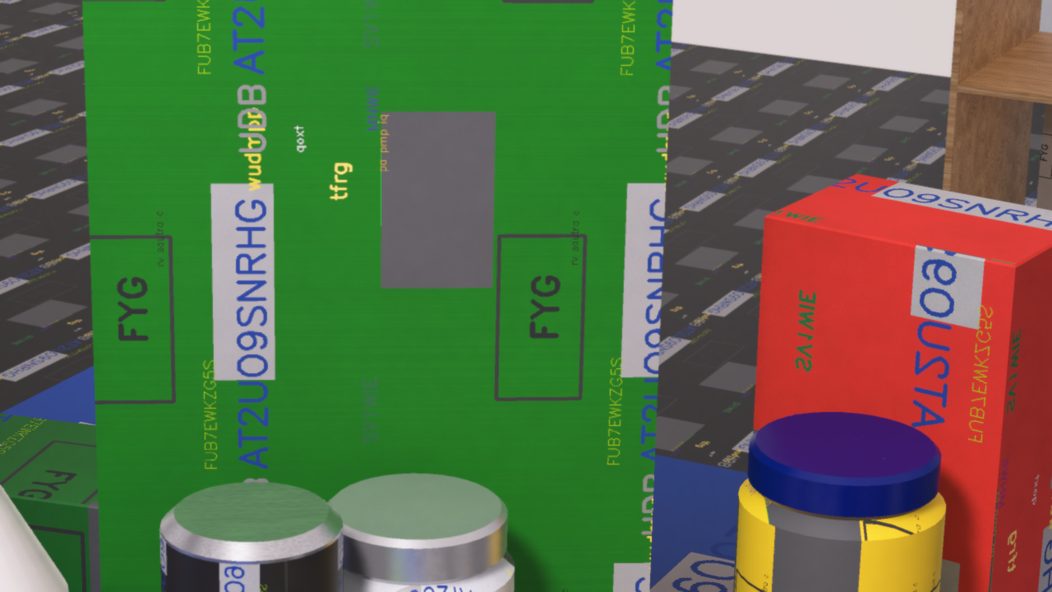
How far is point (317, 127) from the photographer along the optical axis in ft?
2.687

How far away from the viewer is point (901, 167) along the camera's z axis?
15.728 ft

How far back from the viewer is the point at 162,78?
31.90 inches

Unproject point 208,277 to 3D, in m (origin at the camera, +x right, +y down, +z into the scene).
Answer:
(-0.100, -0.006, 0.831)

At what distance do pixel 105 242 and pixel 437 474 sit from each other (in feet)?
0.420

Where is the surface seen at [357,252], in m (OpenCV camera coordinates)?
(-0.053, -0.014, 0.833)

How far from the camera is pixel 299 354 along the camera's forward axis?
84.2cm

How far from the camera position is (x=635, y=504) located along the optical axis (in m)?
0.868

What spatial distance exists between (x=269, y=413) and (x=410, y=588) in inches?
3.43

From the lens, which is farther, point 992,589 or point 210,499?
point 992,589

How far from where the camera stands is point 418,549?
789 millimetres

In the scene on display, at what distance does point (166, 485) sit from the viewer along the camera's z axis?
33.56 inches

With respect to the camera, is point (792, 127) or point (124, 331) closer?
point (124, 331)

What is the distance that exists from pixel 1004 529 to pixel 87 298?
3161mm

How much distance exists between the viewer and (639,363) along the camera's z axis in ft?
2.796

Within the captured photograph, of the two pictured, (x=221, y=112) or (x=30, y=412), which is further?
(x=30, y=412)

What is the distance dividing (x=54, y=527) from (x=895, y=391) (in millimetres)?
304
